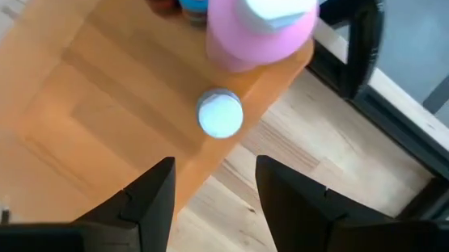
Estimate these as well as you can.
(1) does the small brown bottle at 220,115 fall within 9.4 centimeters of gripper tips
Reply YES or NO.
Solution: YES.
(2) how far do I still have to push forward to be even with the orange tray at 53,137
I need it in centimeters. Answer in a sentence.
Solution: The fingertips would come level with the orange tray after a forward move of 15.1 centimeters.
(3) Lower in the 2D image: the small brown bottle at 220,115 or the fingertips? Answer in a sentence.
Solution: The fingertips are lower in the 2D image.
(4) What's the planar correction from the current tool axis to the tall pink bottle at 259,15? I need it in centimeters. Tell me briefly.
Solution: Shift 1.2 centimeters to the right and 5.8 centimeters up.
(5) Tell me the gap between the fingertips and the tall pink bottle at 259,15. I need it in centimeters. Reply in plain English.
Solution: Distance from the fingertips to the tall pink bottle at 259,15: 5.9 centimeters.
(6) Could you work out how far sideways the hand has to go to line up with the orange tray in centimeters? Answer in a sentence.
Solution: Taken left-right from the claw, the orange tray is located 15.7 centimeters to the left.
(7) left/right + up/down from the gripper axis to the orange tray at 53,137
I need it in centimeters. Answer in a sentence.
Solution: It's 15.7 centimeters to the left and 5.6 centimeters down in the gripper's frame.
